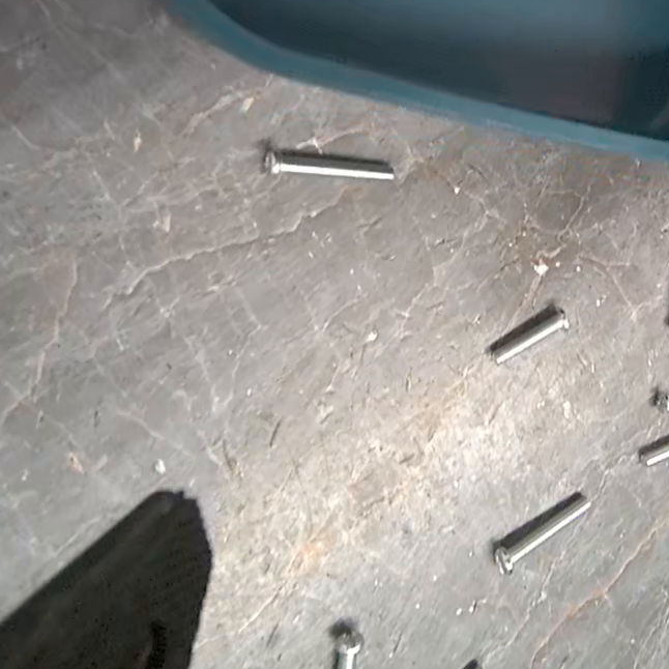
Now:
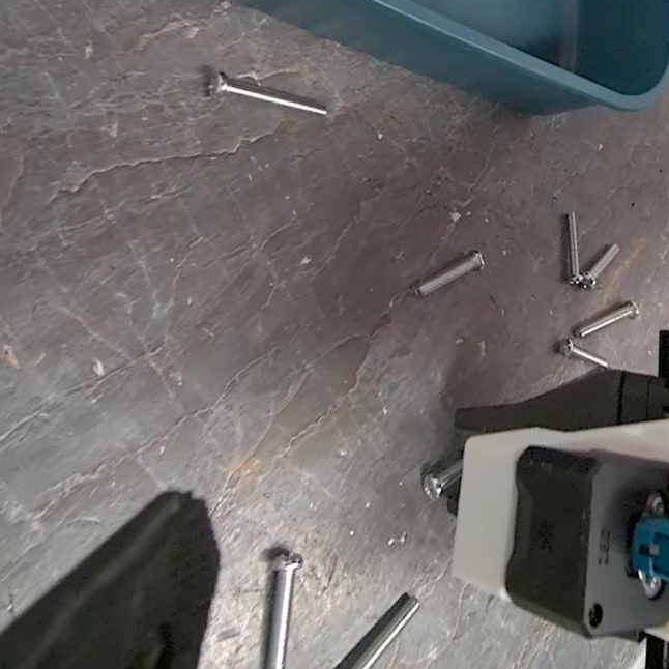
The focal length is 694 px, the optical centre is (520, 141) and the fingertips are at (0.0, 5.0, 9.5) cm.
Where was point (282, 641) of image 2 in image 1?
out of view
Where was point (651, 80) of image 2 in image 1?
out of view
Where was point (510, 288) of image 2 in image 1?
[602, 341]
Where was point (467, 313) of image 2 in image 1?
[551, 373]
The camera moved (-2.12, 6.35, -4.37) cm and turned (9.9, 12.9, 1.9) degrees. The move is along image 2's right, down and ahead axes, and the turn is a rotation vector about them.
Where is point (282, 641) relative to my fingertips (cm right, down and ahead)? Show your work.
Same point in image 1: out of view, so can't triangulate
Depth ≈ 21.6 cm
Right of the camera ≈ -7.4 cm
Down from the camera ≈ 14.6 cm
From the fingertips = (right, down, depth) - fingertips = (-7.4, 14.6, 21.6) - (0.0, 5.0, 9.5) = (-7.4, 9.6, 12.1) cm
Would the fingertips close on that exact spot? no
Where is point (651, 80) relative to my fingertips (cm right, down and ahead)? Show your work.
Same point in image 1: out of view, so can't triangulate
Depth ≈ 31.7 cm
Right of the camera ≈ 6.0 cm
Down from the camera ≈ -2.6 cm
From the fingertips = (right, down, depth) - fingertips = (6.0, -2.6, 31.7) - (0.0, 5.0, 9.5) = (6.0, -7.6, 22.2) cm
Would the fingertips close on that exact spot? no
